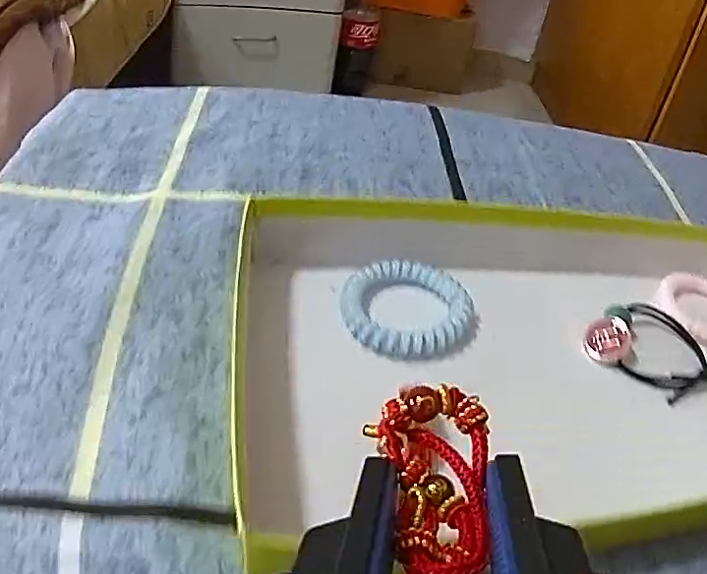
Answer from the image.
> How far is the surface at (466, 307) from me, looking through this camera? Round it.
24 cm
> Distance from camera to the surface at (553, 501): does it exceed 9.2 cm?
yes
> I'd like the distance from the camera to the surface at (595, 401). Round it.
22 cm
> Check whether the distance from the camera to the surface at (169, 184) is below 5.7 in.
no
